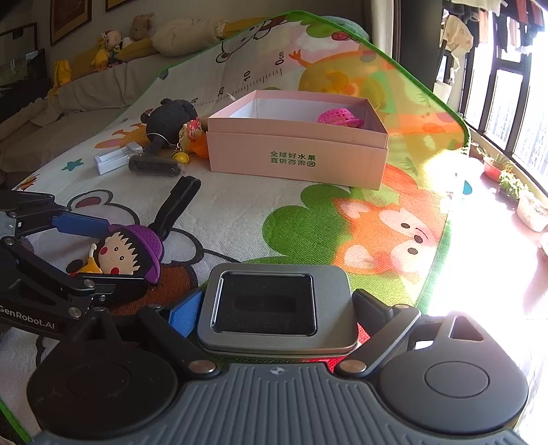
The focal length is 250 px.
Operator: What's the distance to the point at (x=316, y=26) from the camera position, in inches? Reply in plain English.
Robot: Its depth is about 18.7 in.
Operator: How far into the scene is the cartoon play mat near (x=343, y=212), counting from the camera, in inches? Reply in plain English.
Robot: Close to 9.3 in.
Operator: From the camera, how far is the pink box near (x=298, y=161), in inches? Reply in plain English.
Robot: The camera is 10.3 in from the pink box near (x=298, y=161).
Operator: How far does the camera sit from the point at (x=113, y=168), in inches? Reply in plain English.
Robot: It's roughly 12.2 in from the lens.
Operator: between the point at (x=142, y=298) and the point at (x=60, y=281) which is further from camera
Reply in plain English.
Robot: It would be the point at (x=142, y=298).
Operator: Straight-line distance, the point at (x=413, y=293) to the cartoon play mat near (x=343, y=212), in inches? Reply in plain English.
Robot: 4.0 in or so.
Operator: Let me know the depth of the point at (x=413, y=293). Report lengths in inches. Reply in plain English.
Robot: 6.4 in, roughly.
Operator: I want to know how far the point at (x=431, y=36) is from the camera. Report lengths in inches. Reply in plain English.
Robot: 27.1 in, roughly.
